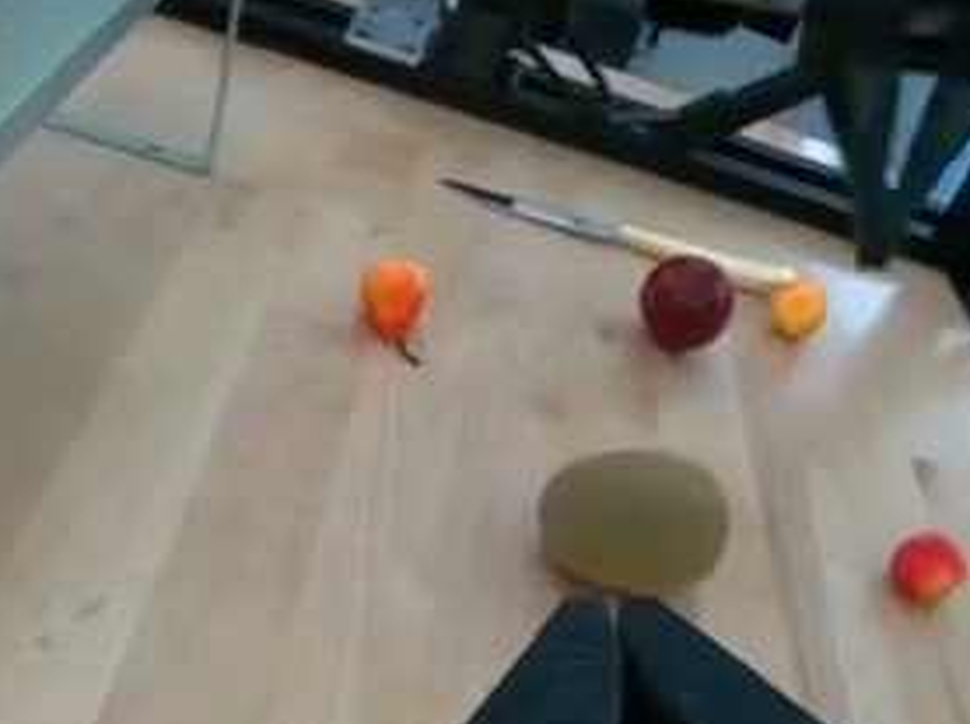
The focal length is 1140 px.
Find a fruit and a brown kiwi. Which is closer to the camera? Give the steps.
Fruit: at (688, 288), depth ≈ 57.4 cm
Brown kiwi: at (635, 512), depth ≈ 42.3 cm
Compare the depths: 42.3 < 57.4
Answer: brown kiwi
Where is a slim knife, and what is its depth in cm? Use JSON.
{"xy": [586, 222], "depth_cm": 66.7}
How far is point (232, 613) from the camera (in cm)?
37.4
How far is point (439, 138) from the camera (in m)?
0.704
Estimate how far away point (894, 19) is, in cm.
32.5
